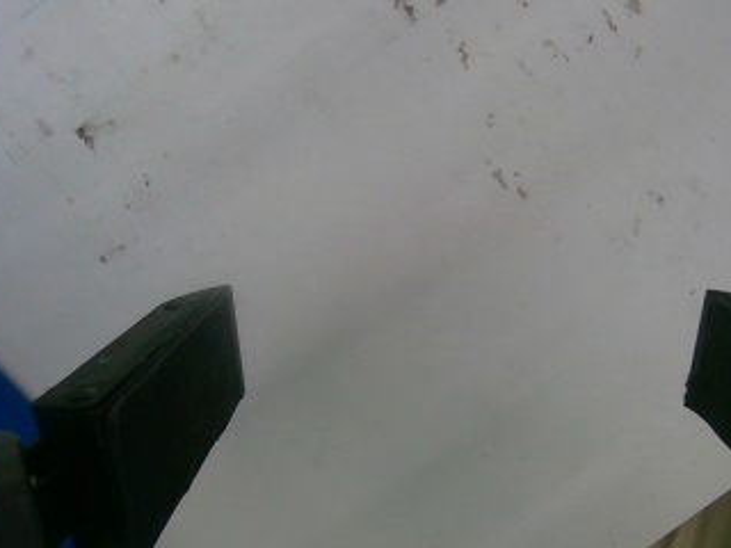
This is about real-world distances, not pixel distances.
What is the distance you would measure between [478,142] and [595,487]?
14.5cm

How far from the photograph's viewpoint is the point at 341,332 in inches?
7.29

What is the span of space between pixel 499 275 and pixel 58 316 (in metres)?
0.160

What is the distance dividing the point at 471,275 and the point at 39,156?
0.156 metres

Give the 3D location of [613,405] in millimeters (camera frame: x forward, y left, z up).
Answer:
(186, -98, -52)

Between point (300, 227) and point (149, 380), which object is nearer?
point (149, 380)

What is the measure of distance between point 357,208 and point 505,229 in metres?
0.055

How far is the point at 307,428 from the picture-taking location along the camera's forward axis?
0.191 m

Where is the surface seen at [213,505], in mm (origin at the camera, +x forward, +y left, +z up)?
(196, 58, -90)

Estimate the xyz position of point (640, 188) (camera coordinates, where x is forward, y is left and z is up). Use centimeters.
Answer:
(17.4, -10.2, 3.2)

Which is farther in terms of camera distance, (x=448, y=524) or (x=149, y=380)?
(x=448, y=524)

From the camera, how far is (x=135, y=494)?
6.7 cm

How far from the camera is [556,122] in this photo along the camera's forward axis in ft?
0.565

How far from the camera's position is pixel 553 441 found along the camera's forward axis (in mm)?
189

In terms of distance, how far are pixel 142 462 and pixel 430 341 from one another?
12.8 cm

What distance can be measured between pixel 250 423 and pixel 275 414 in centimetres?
1.0

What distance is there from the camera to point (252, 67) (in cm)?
17.3

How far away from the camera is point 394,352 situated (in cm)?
18.6

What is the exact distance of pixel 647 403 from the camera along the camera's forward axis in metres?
0.186

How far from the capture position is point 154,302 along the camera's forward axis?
18.6cm

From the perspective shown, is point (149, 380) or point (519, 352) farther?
point (519, 352)
